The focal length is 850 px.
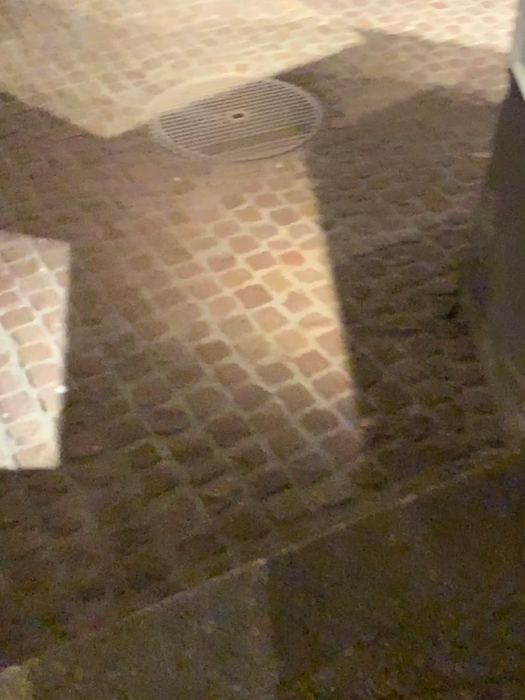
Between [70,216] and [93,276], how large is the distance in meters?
0.36

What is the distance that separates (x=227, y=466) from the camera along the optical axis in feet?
7.15

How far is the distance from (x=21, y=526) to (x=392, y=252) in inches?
57.1

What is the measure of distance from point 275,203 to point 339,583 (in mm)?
1602

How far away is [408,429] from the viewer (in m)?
2.24

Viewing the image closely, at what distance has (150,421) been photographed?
7.54 ft

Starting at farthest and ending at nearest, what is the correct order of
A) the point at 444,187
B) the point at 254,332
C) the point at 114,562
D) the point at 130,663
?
the point at 444,187 → the point at 254,332 → the point at 114,562 → the point at 130,663

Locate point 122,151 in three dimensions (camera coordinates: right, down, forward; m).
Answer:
(-0.54, -0.76, 3.30)

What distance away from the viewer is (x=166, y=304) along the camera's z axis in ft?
8.68

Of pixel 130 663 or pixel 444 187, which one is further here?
pixel 444 187

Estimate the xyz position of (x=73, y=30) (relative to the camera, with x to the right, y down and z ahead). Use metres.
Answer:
(-0.90, -1.52, 4.10)

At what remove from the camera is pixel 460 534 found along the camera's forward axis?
185cm

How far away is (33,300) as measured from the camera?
8.79 ft

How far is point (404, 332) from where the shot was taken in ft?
8.28

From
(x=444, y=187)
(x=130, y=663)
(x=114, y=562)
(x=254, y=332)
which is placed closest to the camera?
(x=130, y=663)

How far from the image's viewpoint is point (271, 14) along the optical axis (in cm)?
426

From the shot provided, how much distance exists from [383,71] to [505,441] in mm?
2204

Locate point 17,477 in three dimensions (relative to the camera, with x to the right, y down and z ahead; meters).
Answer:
(-0.61, 0.32, 2.17)

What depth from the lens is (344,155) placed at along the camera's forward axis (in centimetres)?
326

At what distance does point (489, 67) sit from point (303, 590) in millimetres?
2845

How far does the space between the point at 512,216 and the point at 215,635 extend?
1.25 meters
